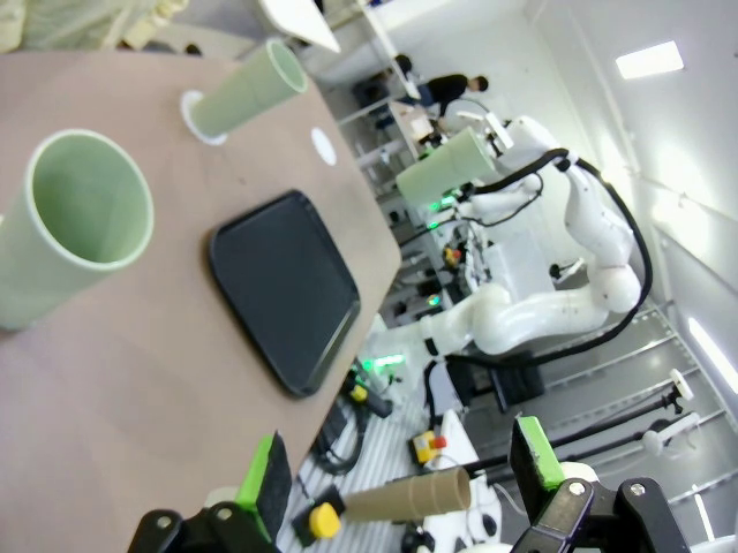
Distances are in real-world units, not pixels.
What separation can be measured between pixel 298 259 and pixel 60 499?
51.2cm

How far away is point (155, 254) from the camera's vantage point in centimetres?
41.8

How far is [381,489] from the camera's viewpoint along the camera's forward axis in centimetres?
77.1

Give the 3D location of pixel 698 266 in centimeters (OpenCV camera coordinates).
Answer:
(266.3, -13.9, 267.3)

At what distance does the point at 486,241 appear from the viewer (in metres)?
2.708

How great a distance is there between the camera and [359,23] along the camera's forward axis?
352.0cm

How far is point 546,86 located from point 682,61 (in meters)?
2.411

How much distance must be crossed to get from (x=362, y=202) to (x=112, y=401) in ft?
2.772

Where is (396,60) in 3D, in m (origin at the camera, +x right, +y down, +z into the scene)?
(0.225, -1.799, 3.080)

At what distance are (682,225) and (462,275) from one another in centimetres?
201.3

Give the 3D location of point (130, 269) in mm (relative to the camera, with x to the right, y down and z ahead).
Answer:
(-239, -15, 381)

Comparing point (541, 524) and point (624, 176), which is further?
point (624, 176)

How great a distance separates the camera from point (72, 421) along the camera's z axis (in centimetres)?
26.8

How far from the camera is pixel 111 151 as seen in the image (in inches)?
8.45

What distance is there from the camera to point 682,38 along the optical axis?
176.0 cm

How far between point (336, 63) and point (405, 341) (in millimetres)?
3534

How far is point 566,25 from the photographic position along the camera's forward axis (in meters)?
3.330

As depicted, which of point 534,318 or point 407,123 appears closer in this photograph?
point 534,318

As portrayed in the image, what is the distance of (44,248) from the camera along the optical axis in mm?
162

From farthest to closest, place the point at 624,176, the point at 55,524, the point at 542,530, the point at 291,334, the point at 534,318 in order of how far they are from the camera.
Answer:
the point at 624,176 → the point at 534,318 → the point at 291,334 → the point at 55,524 → the point at 542,530

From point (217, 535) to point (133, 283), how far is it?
362 mm

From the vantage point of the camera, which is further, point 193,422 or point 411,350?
point 411,350

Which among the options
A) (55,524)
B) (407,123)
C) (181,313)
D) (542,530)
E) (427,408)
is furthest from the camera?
(407,123)
